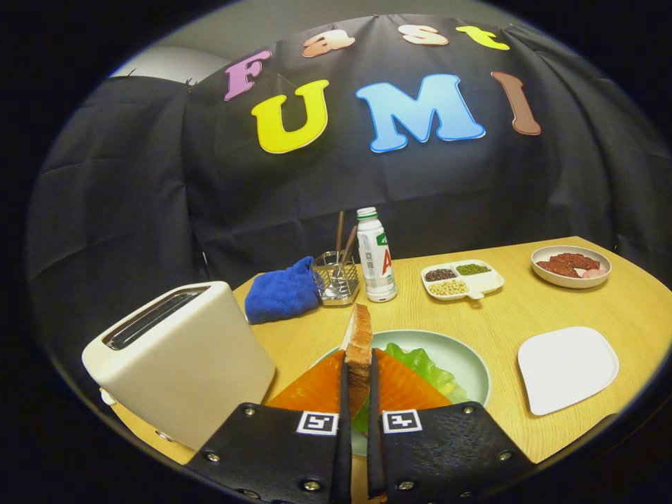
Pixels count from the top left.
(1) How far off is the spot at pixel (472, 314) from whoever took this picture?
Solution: about 308mm
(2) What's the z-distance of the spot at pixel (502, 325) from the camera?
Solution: about 256mm
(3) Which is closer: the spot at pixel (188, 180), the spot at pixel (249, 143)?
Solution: the spot at pixel (249, 143)
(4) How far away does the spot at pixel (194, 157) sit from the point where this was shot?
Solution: about 746mm
